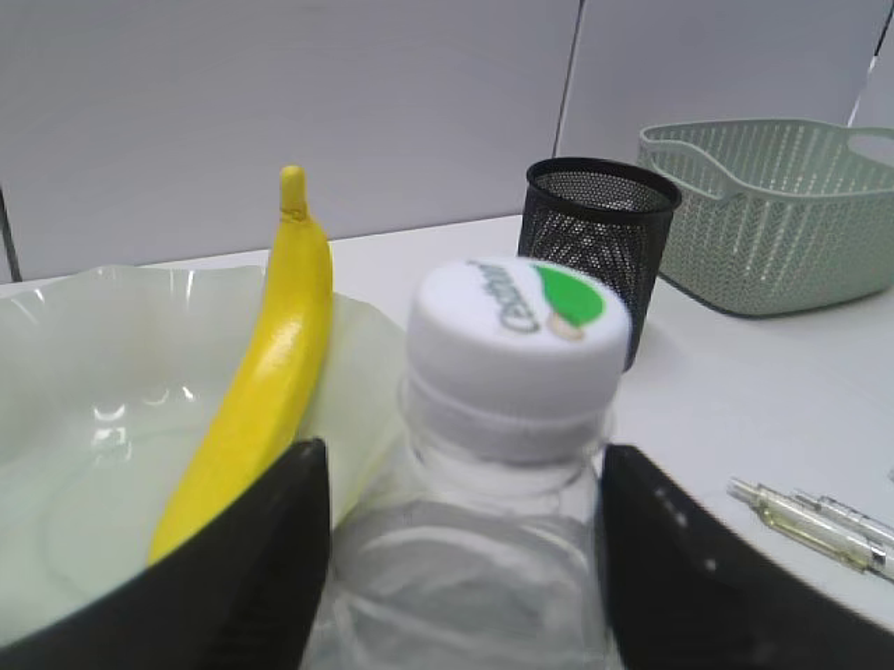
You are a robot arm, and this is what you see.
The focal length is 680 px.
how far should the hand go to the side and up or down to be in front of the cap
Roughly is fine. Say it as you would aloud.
right by ten millimetres, up by thirty-five millimetres

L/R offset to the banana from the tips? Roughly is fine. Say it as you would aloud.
left by seventy-eight millimetres

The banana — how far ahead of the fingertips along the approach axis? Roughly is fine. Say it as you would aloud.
one hundred thirty-one millimetres

